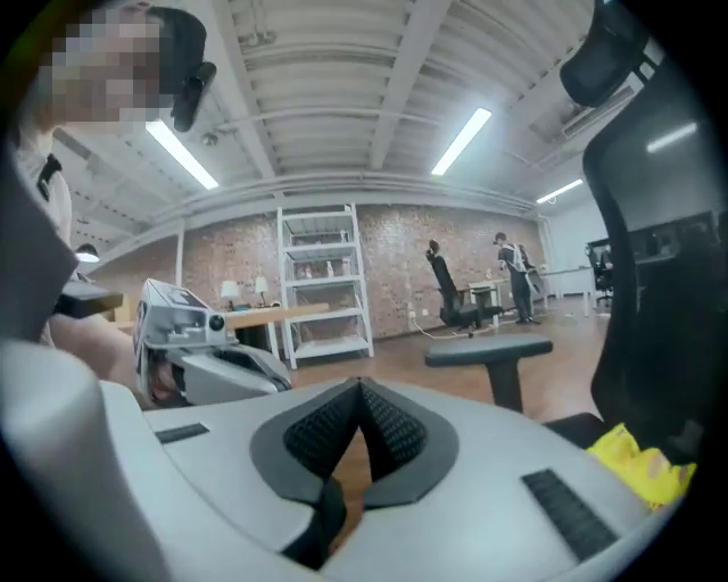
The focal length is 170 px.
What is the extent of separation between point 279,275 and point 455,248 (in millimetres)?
3095

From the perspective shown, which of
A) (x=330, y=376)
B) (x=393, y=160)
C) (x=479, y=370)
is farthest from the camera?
(x=393, y=160)

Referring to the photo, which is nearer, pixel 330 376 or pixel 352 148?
pixel 330 376

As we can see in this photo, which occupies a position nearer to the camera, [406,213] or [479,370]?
[479,370]

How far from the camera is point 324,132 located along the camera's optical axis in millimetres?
1760

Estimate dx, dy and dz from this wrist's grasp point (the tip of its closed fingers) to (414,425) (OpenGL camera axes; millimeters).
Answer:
(32, -13, 39)

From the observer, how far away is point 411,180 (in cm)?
250.0

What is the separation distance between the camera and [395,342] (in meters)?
2.434

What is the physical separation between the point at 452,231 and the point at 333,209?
7.267 ft

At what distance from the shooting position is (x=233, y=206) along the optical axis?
93.07 inches

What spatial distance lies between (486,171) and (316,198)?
3.298m

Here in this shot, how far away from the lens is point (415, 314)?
272.1 centimetres

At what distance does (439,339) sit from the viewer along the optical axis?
226.2cm

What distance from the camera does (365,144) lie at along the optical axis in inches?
81.70

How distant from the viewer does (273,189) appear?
86.02 inches

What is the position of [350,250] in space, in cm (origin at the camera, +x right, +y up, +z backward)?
(-15.2, 52.5, -229.2)

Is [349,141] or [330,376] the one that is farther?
[349,141]

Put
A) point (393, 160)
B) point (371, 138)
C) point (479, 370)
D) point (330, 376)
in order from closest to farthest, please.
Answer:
point (479, 370), point (330, 376), point (371, 138), point (393, 160)

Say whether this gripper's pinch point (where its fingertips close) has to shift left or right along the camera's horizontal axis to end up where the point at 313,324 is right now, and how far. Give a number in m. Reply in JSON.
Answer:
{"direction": "left", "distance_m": 0.708}

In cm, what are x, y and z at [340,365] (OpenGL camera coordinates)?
(-24.3, -86.7, -184.4)

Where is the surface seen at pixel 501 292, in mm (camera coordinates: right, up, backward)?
(2721, -69, -2822)

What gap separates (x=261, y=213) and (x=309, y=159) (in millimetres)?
1158

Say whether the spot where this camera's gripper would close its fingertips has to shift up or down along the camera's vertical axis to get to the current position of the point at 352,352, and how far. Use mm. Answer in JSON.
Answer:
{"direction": "down", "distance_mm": 818}

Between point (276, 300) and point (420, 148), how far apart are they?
10.643 ft

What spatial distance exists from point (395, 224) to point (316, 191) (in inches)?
56.90

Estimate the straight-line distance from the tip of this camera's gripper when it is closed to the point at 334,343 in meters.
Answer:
2.205

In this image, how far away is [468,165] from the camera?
234.0cm
